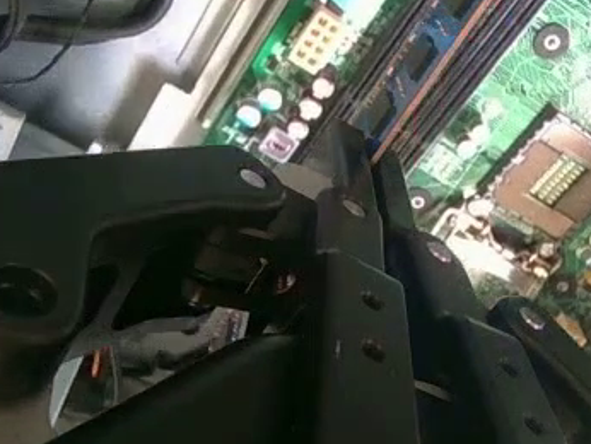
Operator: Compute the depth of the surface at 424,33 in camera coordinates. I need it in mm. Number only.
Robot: 213
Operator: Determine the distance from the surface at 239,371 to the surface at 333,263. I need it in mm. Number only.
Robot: 25
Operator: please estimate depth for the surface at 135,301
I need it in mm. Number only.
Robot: 103
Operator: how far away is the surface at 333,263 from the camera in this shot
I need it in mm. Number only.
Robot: 100
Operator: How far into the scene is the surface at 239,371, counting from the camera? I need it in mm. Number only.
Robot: 81
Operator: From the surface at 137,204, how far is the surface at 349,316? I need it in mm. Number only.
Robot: 32
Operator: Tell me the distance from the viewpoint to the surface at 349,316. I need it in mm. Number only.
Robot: 87
